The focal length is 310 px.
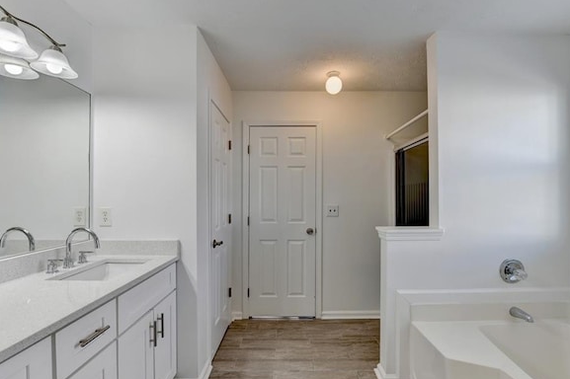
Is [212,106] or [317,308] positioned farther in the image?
[317,308]

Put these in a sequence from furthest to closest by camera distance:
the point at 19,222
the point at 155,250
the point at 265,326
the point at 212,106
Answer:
the point at 265,326 → the point at 212,106 → the point at 155,250 → the point at 19,222

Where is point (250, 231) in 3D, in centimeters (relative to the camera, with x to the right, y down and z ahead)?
(-36, 43, 318)

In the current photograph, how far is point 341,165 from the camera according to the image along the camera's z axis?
320 centimetres

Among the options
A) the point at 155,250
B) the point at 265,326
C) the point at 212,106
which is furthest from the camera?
the point at 265,326

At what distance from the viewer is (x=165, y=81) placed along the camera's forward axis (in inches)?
77.1

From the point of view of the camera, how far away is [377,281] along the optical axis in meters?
3.18

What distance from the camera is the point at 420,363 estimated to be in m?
1.83

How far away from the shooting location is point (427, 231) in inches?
79.9

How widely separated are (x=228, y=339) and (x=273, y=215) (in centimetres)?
121

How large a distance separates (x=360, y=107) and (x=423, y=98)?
676 millimetres

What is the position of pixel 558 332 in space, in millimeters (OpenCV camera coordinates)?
(1664, 868, 1883)

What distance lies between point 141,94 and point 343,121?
6.44ft

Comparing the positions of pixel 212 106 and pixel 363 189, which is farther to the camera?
pixel 363 189

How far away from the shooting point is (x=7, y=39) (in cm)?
129

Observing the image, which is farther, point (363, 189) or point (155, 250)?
point (363, 189)

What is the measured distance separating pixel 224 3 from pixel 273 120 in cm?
151

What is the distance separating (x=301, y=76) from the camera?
9.14ft

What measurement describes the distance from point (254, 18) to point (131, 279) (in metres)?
1.61

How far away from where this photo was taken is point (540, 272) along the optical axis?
207cm

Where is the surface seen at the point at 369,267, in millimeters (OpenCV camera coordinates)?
(873, 807, 3175)

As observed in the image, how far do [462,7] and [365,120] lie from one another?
148 cm

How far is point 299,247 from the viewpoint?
320 cm
